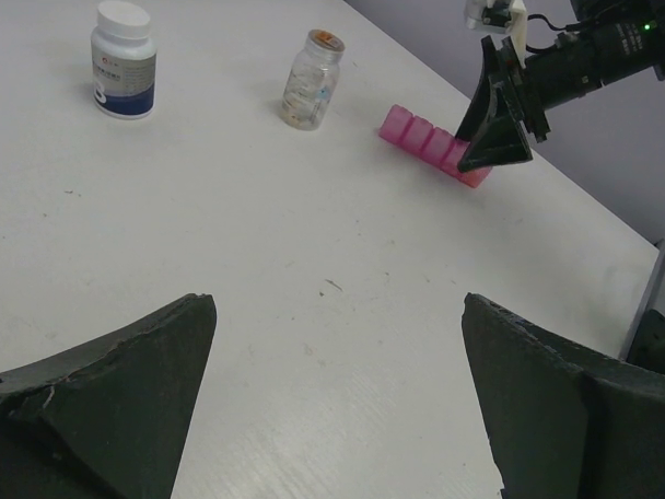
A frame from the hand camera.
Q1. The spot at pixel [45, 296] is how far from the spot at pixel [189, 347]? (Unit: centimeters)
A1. 20.0

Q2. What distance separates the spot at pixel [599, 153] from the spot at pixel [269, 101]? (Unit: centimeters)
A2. 51.0

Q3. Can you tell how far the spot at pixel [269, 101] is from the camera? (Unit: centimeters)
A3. 49.7

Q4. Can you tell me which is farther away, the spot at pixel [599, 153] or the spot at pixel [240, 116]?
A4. spot at pixel [599, 153]

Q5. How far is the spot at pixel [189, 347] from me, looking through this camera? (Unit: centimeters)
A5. 12.8

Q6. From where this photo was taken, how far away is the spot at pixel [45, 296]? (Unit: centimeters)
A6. 27.1

